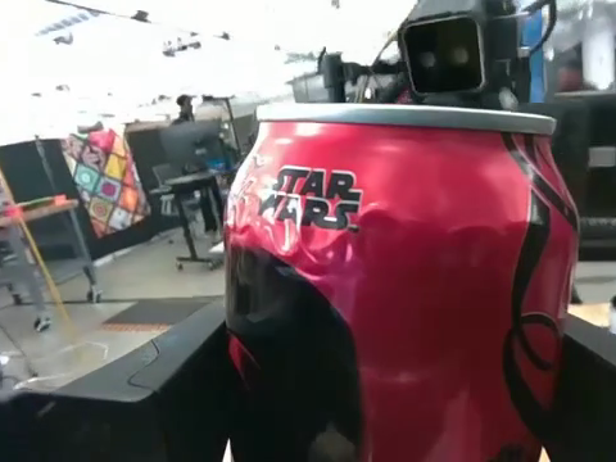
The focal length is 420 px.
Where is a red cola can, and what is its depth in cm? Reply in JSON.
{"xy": [403, 222], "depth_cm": 6.2}
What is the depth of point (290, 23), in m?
5.07
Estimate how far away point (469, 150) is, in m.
0.07
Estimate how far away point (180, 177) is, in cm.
418.5
